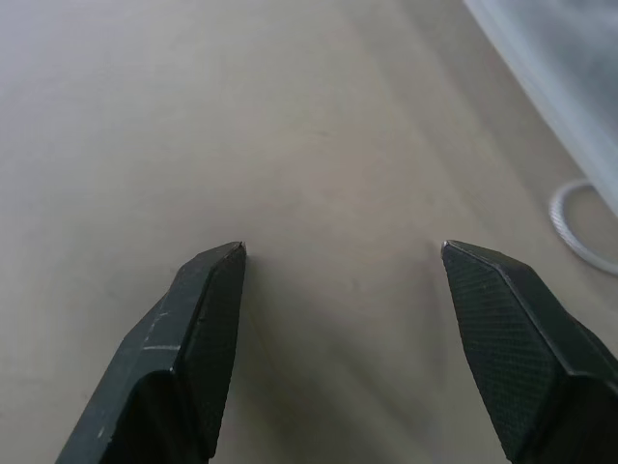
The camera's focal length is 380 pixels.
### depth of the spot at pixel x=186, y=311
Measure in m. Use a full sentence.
The distance from the camera to the spot at pixel x=186, y=311 is 0.066 meters.

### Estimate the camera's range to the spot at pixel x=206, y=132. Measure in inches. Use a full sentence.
The spot at pixel x=206, y=132 sits 4.7 inches from the camera.

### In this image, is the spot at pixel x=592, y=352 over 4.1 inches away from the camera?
No.

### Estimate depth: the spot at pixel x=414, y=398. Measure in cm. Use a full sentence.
The spot at pixel x=414, y=398 is at a depth of 9.4 centimeters.

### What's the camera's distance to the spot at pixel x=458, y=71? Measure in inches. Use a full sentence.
From the lens, the spot at pixel x=458, y=71 is about 5.4 inches away.

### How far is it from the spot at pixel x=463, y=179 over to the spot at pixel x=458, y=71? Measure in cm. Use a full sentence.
Taking depth into account, the spot at pixel x=463, y=179 and the spot at pixel x=458, y=71 are 4.5 centimeters apart.

